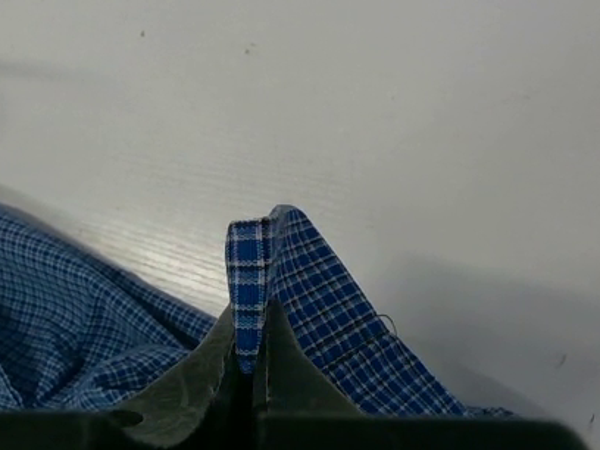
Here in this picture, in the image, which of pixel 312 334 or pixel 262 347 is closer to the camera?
pixel 262 347

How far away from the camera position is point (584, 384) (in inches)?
13.00

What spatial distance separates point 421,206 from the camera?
1.183 ft

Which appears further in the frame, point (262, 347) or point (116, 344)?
point (116, 344)

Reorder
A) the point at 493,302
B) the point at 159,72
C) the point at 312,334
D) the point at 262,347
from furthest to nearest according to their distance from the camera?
1. the point at 159,72
2. the point at 493,302
3. the point at 312,334
4. the point at 262,347

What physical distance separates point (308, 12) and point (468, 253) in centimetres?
19.2

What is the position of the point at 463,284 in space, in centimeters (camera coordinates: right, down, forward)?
(9.8, 3.6, 35.0)

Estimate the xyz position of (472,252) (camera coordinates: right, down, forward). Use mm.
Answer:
(104, 17, 351)

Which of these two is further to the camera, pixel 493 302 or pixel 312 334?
pixel 493 302

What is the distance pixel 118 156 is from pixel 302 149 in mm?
131

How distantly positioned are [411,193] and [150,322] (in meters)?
0.18

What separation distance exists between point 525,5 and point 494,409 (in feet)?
0.82

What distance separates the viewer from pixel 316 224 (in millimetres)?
371

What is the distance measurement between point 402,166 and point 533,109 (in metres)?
0.09

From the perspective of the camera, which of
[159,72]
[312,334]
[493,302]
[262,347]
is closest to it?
[262,347]

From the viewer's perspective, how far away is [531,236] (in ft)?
1.14

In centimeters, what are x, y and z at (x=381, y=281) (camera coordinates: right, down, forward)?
(5.0, 3.5, 35.8)

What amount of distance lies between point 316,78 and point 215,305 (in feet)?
0.54

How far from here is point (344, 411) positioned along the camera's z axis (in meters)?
0.08

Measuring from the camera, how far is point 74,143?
410 mm

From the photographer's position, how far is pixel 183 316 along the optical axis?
1.203 ft

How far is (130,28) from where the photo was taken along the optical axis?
416 millimetres

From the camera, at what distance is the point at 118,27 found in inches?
16.44
